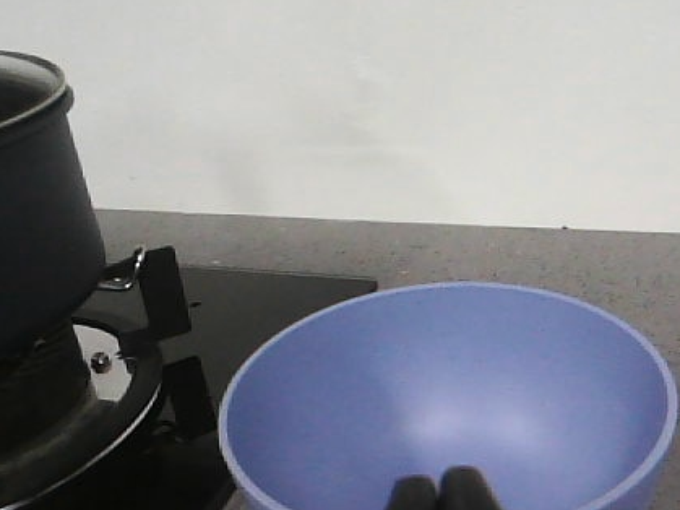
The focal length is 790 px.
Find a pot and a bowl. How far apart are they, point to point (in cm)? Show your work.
Pot: at (10, 257), depth ~ 30.1 cm
Bowl: at (523, 384), depth ~ 33.0 cm
Difference in the image plane ~ 20.3 cm
Depth difference = 33.0 - 30.1 = 2.9 cm
Straight-line distance = sqrt(difference in the image plane**2 + depth difference**2) = sqrt(20.3**2 + 2.9**2) = 20.5 cm
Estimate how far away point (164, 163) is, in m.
0.612
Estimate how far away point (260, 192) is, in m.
0.602
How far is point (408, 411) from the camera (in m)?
0.337
